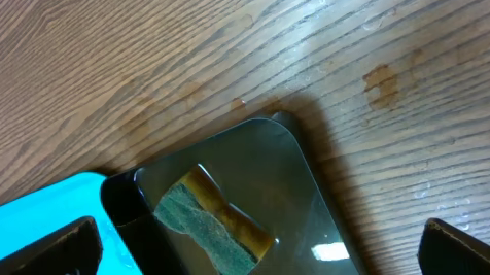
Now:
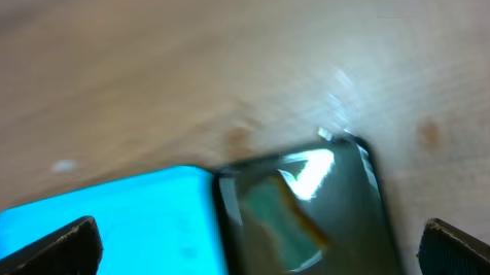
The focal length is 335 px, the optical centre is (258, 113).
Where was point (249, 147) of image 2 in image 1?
[157, 137]
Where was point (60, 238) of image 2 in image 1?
on the gripper
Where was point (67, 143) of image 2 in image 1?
out of view
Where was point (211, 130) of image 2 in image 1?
[107, 120]
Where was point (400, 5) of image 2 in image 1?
out of view
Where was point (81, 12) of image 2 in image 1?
out of view
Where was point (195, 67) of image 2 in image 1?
[61, 39]
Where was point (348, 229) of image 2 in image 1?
[295, 222]
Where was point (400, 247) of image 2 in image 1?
[363, 236]
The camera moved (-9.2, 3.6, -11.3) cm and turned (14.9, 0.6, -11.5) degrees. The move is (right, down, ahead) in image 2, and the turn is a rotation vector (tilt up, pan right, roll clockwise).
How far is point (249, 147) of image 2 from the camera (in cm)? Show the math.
Match in image 1: (157, 137)
Lens distortion: small
Without the rotation = (157, 137) rotated by (-14.9, -0.6, 11.5) degrees = (136, 205)
Shift in x = 136 − 249 = -113 px
Pixels from centre = 136 − 258 = -122 px
Depth = (focal length × move right − pixels from centre × move ahead) / shift = (335 × (-9.2) − (-122) × (-11.3)) / (-113) = (-3082 − 1378.6) / (-113) = -4460.6 / (-113) = 39.5 cm
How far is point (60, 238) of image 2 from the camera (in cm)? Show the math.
Match in image 1: it moves with the camera, so can't triangulate
Estimated depth ≈ 7.8 cm
